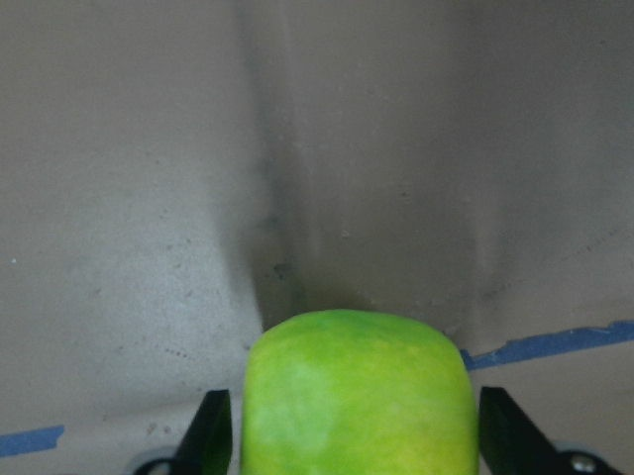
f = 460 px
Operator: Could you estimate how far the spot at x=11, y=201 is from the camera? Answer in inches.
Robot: 6.4 in.
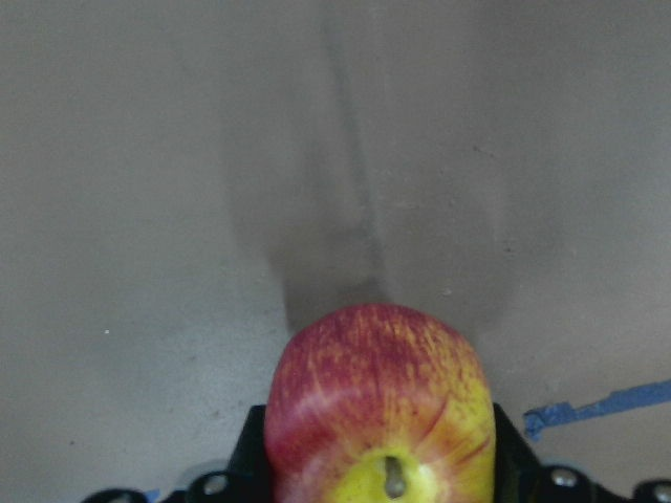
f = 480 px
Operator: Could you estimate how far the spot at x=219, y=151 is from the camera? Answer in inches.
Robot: 6.2 in.
